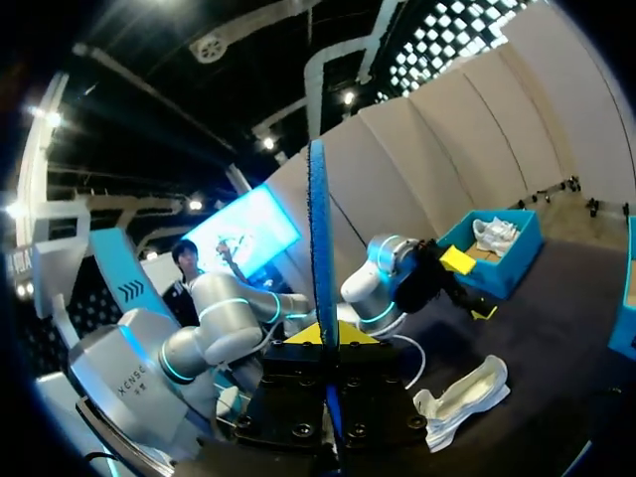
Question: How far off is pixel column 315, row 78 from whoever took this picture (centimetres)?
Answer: About 391.6 centimetres from the camera.

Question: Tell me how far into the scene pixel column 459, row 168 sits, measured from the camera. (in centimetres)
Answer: Close to 198.7 centimetres.

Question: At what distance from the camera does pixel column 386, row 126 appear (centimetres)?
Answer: 175.8 centimetres or so.

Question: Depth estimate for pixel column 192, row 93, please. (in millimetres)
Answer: About 2386 millimetres from the camera.

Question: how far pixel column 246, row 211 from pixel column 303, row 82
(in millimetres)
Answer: The distance is about 4179 millimetres.

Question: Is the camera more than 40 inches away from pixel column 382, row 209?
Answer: Yes.

